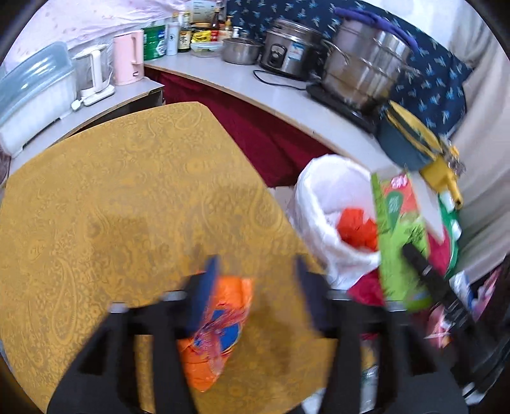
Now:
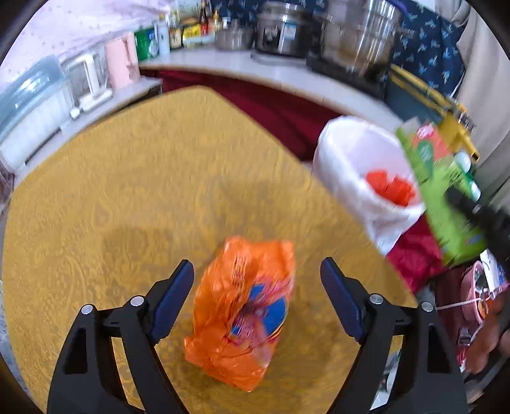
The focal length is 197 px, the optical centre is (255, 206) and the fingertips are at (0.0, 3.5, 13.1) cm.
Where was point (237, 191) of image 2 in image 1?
[214, 222]
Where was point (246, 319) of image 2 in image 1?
[206, 335]
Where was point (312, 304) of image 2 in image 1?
[263, 330]
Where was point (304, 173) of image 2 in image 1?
[277, 212]
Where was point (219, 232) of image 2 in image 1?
[193, 261]
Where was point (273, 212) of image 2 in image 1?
[242, 248]
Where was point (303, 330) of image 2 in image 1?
[252, 350]
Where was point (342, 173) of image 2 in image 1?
[313, 215]
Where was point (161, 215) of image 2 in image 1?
[145, 236]
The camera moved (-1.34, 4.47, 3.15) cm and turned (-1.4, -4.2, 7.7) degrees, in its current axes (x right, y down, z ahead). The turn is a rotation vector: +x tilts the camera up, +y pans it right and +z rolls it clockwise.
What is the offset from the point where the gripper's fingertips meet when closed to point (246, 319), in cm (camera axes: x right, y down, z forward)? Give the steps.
In image 1: (206, 335)
Lens distortion: too large to triangulate
Depth by eye ≈ 12.7 cm
Right of the camera ≈ -0.7 cm
Down from the camera ≈ 8.3 cm
From the fingertips = (right, down, depth) − fingertips = (-0.7, 8.3, 12.7) − (0.0, 3.5, 13.1) = (-0.7, 4.8, -0.4) cm
Would closing now pinch that exact spot? no
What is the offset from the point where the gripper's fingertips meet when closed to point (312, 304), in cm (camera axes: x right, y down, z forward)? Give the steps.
In image 1: (263, 330)
Lens distortion: too large to triangulate
Depth by eye ≈ 18.1 cm
Right of the camera ≈ 6.0 cm
Down from the camera ≈ 10.3 cm
From the fingertips = (right, down, depth) − fingertips = (6.0, 10.3, 18.1) − (0.0, 3.5, 13.1) = (6.0, 6.8, 5.0) cm
Would closing now pinch that exact spot? no
